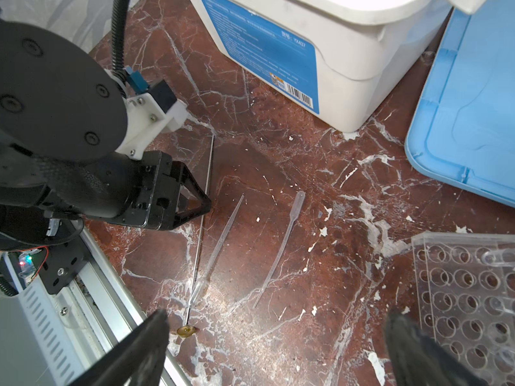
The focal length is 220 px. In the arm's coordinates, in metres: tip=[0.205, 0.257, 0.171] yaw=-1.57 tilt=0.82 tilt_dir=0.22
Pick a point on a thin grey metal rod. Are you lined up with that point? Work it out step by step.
Thin grey metal rod: at (199, 247)
Spot straight below the gripper: (303, 290)
Error right in the picture: about -0.133 m
Error up in the picture: about 0.048 m
Picture right, in the arm's axes = (cos(yaw), sin(yaw)) = (cos(-1.57), sin(-1.57)) = (0.001, -1.000)
Picture up, in the arm's axes = (-sin(yaw), cos(yaw)) = (1.000, 0.001)
Move = error right * picture right + error up * picture up = -0.133 * (0.001, -1.000) + 0.048 * (1.000, 0.001) = (0.048, 0.133) m
New position = tip + move = (0.205, 0.257) + (0.048, 0.133) = (0.253, 0.390) m
Distance to move = sqrt(0.048^2 + 0.133^2) = 0.141 m
Lined up (within 0.02 m)? 0.141 >= 0.02, so no
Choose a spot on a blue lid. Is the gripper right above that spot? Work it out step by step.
Blue lid: at (499, 137)
Spot straight below the gripper: (303, 290)
Error right in the picture: about 0.224 m
Error up in the picture: about 0.150 m
Picture right, in the arm's axes = (cos(yaw), sin(yaw)) = (cos(-1.57), sin(-1.57)) = (0.001, -1.000)
Picture up, in the arm's axes = (-sin(yaw), cos(yaw)) = (1.000, 0.001)
Move = error right * picture right + error up * picture up = 0.224 * (0.001, -1.000) + 0.150 * (1.000, 0.001) = (0.150, -0.224) m
New position = tip + move = (0.205, 0.257) + (0.150, -0.224) = (0.355, 0.033) m
Distance to move = sqrt(0.150^2 + (-0.224)^2) = 0.270 m
Lined up (within 0.02 m)? 0.270 >= 0.02, so no
